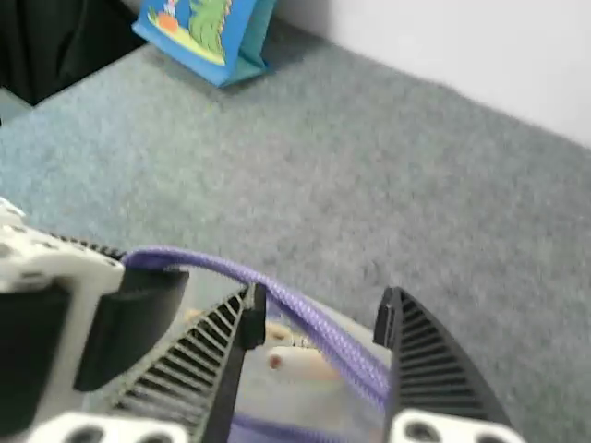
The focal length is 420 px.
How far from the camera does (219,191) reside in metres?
0.421

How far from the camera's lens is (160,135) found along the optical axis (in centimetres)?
48.3

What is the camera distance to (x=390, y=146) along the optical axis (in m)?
0.419

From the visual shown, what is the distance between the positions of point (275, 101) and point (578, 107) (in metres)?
0.300

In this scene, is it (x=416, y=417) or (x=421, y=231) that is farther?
(x=421, y=231)

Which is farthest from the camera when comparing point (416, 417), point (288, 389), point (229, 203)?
point (229, 203)

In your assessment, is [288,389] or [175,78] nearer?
[288,389]

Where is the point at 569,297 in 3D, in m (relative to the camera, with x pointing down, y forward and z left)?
(0.059, 0.308, -0.204)

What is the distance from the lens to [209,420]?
8.1cm

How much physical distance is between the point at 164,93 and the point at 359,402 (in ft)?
1.389

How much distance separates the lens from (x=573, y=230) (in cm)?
33.7

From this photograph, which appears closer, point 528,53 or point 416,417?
point 416,417

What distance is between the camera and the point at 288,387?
0.973ft

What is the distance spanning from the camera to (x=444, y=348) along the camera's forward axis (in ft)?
0.325

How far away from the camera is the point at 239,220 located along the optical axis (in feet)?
1.296

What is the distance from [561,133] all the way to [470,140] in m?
0.080

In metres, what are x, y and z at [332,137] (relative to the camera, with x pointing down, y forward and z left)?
(-0.083, 0.438, -0.044)

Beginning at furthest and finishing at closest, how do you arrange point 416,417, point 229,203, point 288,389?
point 229,203
point 288,389
point 416,417

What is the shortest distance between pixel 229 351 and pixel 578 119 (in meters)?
0.413

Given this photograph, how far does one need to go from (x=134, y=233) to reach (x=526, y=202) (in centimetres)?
35.7

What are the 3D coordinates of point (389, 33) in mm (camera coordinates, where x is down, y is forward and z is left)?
(-206, 472, -110)

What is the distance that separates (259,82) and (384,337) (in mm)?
440

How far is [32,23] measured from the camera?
29.93 inches
